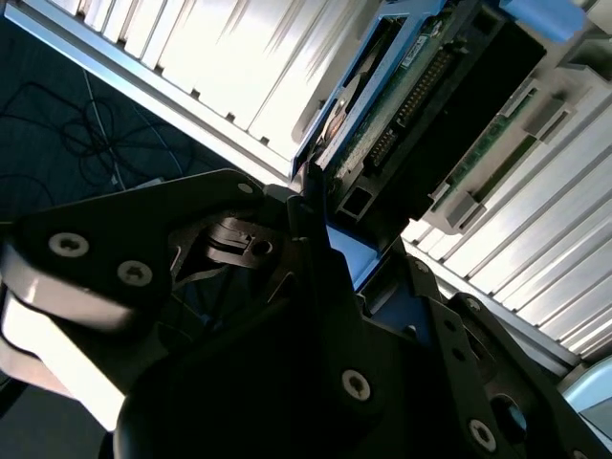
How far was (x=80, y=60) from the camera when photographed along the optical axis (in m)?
0.35

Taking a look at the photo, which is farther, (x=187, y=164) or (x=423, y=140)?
(x=187, y=164)

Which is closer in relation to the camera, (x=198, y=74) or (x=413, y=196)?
(x=413, y=196)

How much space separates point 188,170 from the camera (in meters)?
1.28

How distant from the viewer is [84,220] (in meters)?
0.08

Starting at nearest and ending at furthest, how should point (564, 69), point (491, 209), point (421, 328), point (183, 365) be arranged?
1. point (183, 365)
2. point (421, 328)
3. point (564, 69)
4. point (491, 209)

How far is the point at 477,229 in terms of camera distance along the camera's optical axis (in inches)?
16.16

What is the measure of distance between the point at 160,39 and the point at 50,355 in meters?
0.35

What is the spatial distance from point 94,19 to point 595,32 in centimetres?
43.2

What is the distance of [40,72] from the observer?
3.810 ft

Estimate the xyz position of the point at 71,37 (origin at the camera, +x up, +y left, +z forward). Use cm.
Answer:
(17.7, 21.7, 34.8)

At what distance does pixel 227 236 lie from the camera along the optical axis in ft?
0.36

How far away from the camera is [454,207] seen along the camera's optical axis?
0.39 metres

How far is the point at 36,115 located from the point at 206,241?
1.45 m

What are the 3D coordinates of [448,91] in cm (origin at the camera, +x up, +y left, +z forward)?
(4.1, -4.3, 11.3)

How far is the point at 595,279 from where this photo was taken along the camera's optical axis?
0.43 m

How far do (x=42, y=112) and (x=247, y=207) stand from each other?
1.44 m

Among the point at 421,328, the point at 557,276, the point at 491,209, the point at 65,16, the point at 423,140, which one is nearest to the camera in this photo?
the point at 421,328

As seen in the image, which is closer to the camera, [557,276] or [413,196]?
[413,196]

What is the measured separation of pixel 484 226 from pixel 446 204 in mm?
57

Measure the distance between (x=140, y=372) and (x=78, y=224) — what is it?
32mm

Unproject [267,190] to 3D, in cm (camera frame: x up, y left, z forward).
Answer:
(1.2, 1.2, 12.6)

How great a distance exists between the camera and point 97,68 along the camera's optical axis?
1.167 ft
